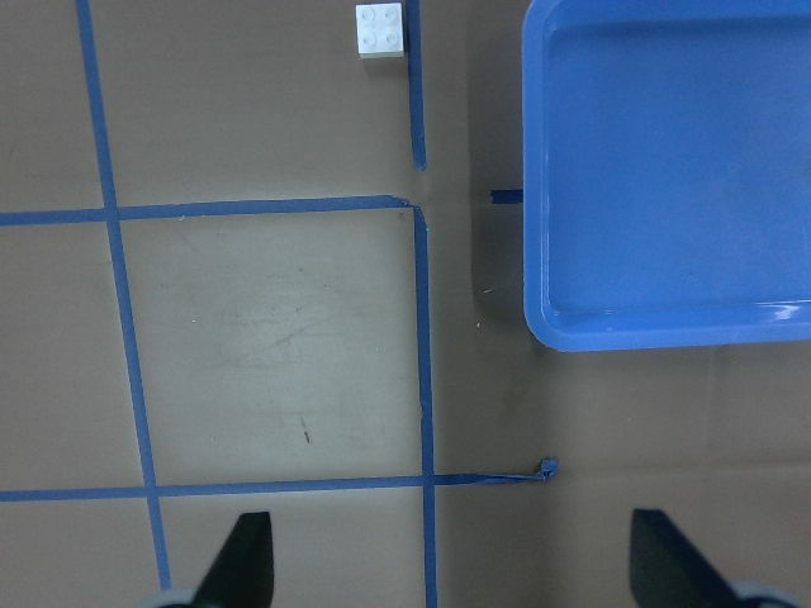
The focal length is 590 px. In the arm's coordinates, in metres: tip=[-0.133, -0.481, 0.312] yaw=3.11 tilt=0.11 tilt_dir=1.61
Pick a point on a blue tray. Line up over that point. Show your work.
Blue tray: pixel (668, 107)
Going straight down, the gripper lands at: (421, 290)
Error right in the image ≈ 0.187 m
Error up in the image ≈ 0.141 m
Image right, in the arm's axes = (cos(yaw), sin(yaw)) = (cos(3.11), sin(3.11)) = (-1.000, 0.032)
Image up, in the arm's axes = (-sin(yaw), cos(yaw)) = (-0.032, -1.000)
Move = error right × image right + error up × image up = 0.187 × (-1.000, 0.032) + 0.141 × (-0.032, -1.000) = (-0.192, -0.135) m
Target = tip + move = (-0.133, -0.481) + (-0.192, -0.135) = (-0.325, -0.616) m
Length of the move = √((-0.192)² + (-0.135)²) = 0.235 m
Already lined up (within 0.02 m)? 0.235 ≥ 0.02, so no
